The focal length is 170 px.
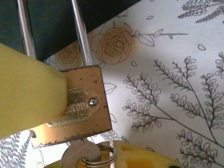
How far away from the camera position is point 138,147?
0.263 ft

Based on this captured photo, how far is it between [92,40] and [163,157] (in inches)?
3.62

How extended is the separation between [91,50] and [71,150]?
7.9 centimetres

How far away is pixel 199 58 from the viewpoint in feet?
0.280

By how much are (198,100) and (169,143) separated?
27mm

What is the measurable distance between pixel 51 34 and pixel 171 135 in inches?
4.37

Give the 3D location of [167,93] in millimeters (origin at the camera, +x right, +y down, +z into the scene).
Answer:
(30, 5, 91)

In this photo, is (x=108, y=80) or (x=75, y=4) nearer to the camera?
(x=75, y=4)

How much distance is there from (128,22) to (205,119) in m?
0.074

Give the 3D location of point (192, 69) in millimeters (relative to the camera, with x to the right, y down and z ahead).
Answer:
(42, -7, 86)

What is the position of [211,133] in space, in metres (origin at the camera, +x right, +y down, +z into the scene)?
(0.047, 0.023, 0.078)

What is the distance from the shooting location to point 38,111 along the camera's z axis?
0.155 feet

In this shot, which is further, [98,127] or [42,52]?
[42,52]

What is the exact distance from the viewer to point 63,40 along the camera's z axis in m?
0.134

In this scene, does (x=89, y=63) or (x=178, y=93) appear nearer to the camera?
(x=89, y=63)

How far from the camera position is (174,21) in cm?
9.4

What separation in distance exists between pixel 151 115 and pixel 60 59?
8.9 cm

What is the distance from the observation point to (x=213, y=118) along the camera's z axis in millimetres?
78

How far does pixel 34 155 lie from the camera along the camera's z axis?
14.0 centimetres

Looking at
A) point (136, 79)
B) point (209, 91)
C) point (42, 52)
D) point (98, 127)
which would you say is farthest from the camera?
point (42, 52)

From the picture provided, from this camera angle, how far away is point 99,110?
6.0 centimetres

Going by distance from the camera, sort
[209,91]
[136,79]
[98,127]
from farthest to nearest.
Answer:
[136,79], [209,91], [98,127]

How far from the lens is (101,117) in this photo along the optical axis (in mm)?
60
